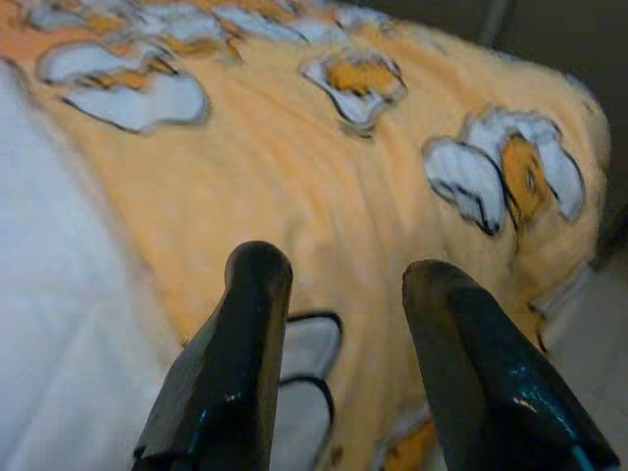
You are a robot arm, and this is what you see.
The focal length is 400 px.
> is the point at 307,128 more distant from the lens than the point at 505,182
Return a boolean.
False
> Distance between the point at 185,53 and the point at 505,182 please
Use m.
Straight line: 0.402m.
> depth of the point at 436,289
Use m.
Depth: 0.087m.
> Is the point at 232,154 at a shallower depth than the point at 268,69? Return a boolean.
True
